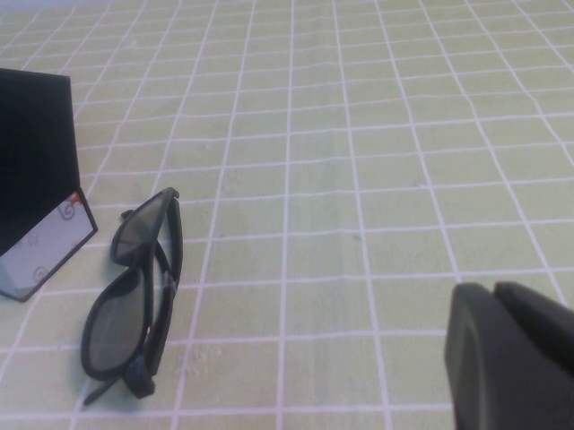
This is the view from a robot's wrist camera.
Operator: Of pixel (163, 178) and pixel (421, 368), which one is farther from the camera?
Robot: pixel (163, 178)
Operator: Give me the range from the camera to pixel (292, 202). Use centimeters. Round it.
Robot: 40 cm
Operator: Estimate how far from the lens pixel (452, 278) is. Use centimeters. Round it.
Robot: 32 cm
